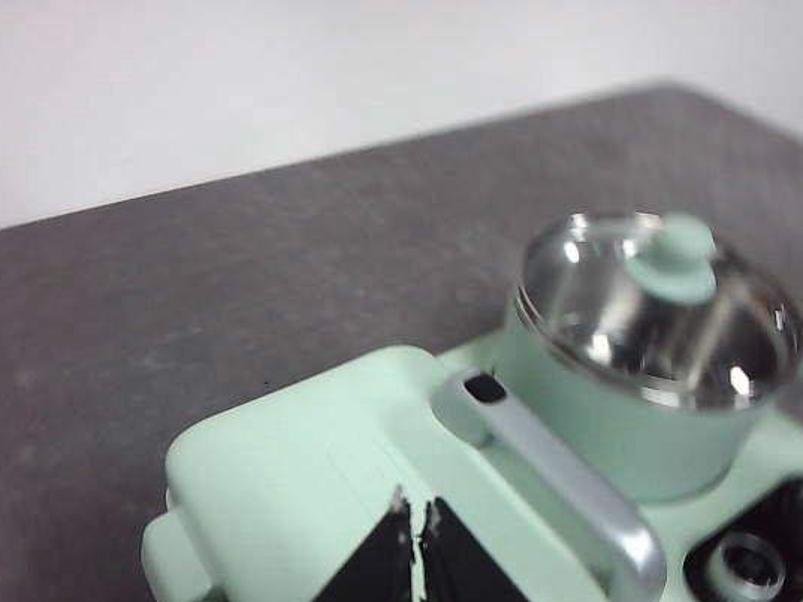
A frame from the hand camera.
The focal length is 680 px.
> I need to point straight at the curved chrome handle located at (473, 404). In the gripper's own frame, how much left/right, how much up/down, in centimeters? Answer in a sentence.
The alignment correction needed for the curved chrome handle located at (473, 404) in the end effector's frame is 2.5 cm right and 6.6 cm down.
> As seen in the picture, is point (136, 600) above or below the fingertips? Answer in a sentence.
In the picture, point (136, 600) is below the fingertips.
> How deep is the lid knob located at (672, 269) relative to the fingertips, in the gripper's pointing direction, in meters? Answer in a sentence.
In the pointing direction, the distance still to close between the jaws and the lid knob located at (672, 269) is 0.250 m.
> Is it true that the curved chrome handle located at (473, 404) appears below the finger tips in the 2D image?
No.
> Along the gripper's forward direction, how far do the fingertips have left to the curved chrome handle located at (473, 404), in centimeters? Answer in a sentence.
The approach depth from the fingertips to the curved chrome handle located at (473, 404) is about 20.0 cm.
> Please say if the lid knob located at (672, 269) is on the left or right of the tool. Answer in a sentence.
The lateral correction needed for the lid knob located at (672, 269) is to the right.
